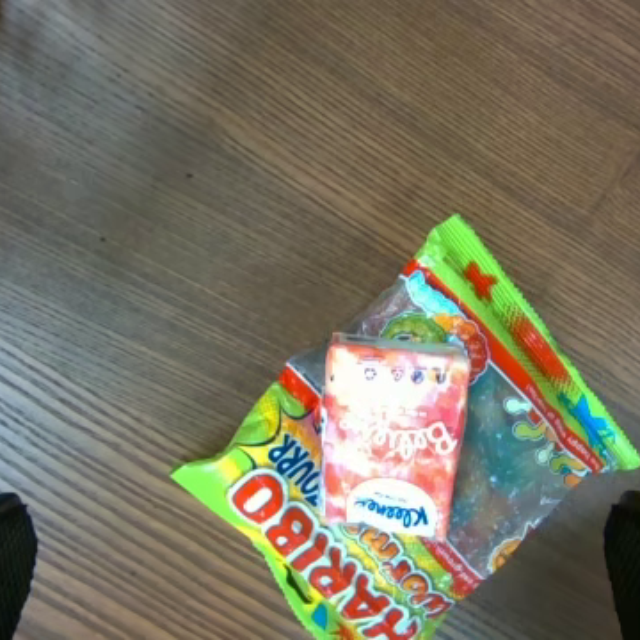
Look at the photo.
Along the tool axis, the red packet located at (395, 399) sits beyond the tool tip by 4in.
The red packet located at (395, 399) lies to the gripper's right.
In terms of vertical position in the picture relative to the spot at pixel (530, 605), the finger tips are further up.
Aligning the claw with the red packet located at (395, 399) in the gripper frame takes 1in right and 2in down.
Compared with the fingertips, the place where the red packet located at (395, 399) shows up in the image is higher.
